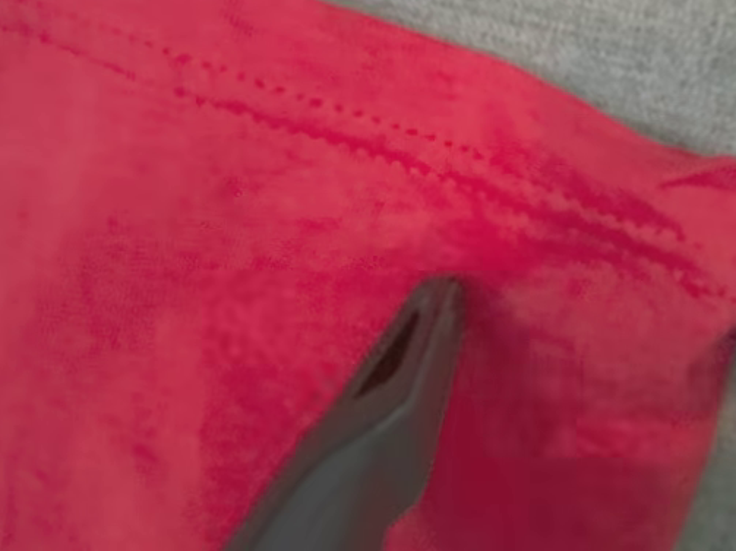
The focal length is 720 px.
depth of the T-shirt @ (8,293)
approximately 127 millimeters
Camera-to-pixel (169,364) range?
approximately 118 millimeters
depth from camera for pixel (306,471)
approximately 75 millimeters
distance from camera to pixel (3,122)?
approximately 127 millimeters
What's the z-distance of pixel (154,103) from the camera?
approximately 115 millimeters
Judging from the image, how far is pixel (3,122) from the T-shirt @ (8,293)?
approximately 26 millimeters
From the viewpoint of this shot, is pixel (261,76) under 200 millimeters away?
yes
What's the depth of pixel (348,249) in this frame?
approximately 106 millimeters
